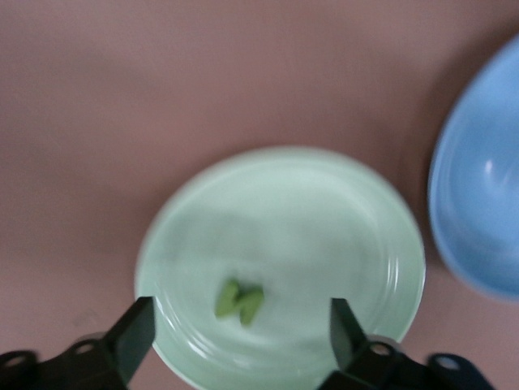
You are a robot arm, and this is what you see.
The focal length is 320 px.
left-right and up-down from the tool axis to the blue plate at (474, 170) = 0.162 m right, 0.077 m up.
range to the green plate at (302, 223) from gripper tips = 0.084 m.
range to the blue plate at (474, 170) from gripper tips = 0.191 m.
